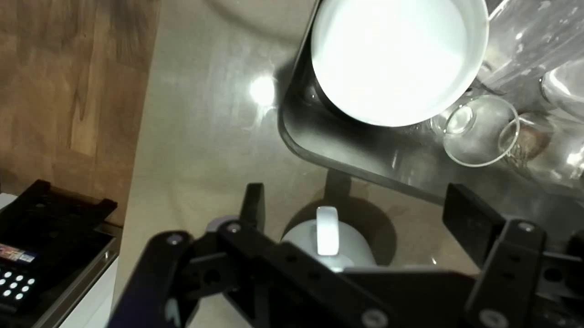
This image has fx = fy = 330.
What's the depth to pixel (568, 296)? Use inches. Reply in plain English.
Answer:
I'd estimate 4.5 inches.
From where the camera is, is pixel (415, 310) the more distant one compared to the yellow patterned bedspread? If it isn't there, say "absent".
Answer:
absent
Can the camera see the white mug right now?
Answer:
yes
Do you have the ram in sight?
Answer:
no
